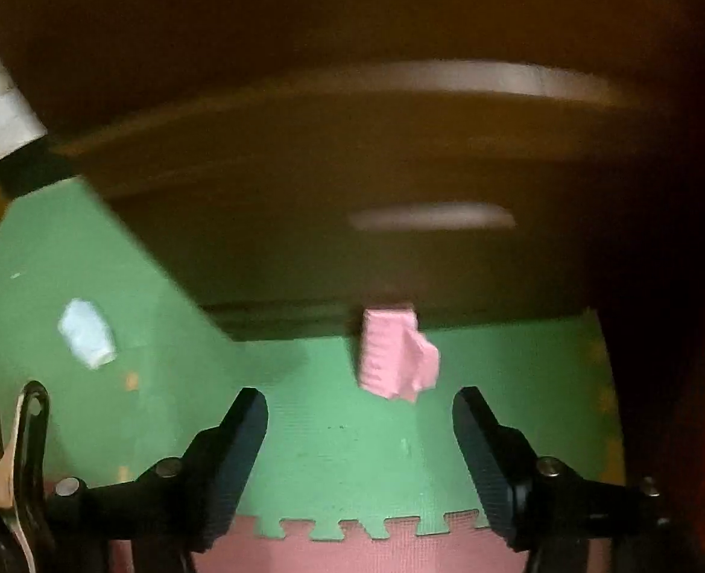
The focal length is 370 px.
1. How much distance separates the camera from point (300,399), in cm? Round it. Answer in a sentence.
The camera is separated from point (300,399) by 36 centimeters.
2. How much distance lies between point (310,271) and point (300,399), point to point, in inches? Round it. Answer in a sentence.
Taking depth into account, point (310,271) and point (300,399) are 6 inches apart.
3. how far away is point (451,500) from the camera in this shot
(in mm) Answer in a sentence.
The distance from the camera to point (451,500) is 302 millimeters.
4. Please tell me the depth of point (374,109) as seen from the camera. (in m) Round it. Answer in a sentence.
The range from the camera to point (374,109) is 0.14 meters.
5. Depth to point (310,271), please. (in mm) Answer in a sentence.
In camera coordinates, point (310,271) has a depth of 261 millimeters.
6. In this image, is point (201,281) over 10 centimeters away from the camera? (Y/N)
Y
